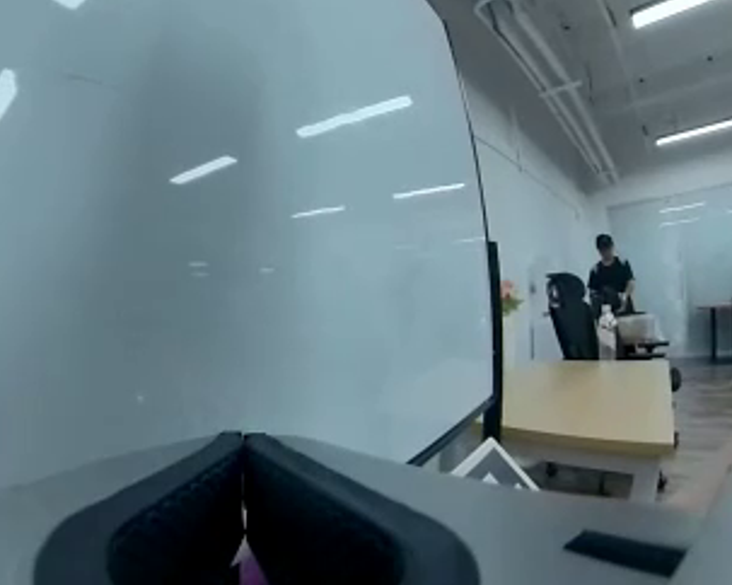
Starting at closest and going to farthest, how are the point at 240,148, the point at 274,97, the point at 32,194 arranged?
the point at 32,194, the point at 240,148, the point at 274,97

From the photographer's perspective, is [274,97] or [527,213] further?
[527,213]

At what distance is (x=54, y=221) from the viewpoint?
0.418ft

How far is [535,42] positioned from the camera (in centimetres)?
238.2

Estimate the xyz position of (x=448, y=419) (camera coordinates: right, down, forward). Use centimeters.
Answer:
(12.0, 17.6, 53.7)

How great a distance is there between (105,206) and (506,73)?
392.6cm

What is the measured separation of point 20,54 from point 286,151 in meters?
0.201

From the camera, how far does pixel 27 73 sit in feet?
0.359

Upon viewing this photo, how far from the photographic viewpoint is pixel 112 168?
15.4cm

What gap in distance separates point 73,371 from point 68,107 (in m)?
0.139

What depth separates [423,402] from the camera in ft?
1.534

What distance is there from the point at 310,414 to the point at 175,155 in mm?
213

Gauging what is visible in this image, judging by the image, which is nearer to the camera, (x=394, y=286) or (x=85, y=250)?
(x=85, y=250)

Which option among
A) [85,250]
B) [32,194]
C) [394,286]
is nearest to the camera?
[32,194]

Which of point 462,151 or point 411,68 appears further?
point 462,151

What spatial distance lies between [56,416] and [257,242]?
0.165 meters

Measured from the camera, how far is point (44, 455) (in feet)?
0.395

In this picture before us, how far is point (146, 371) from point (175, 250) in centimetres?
7.1

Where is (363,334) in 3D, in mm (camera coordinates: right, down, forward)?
(-2, 39, 355)

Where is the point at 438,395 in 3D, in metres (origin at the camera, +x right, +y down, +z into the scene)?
(0.098, 0.134, 0.508)

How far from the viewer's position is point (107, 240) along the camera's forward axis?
0.498 feet

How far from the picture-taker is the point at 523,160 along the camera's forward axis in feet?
10.605

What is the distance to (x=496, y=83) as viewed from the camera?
2.963 m
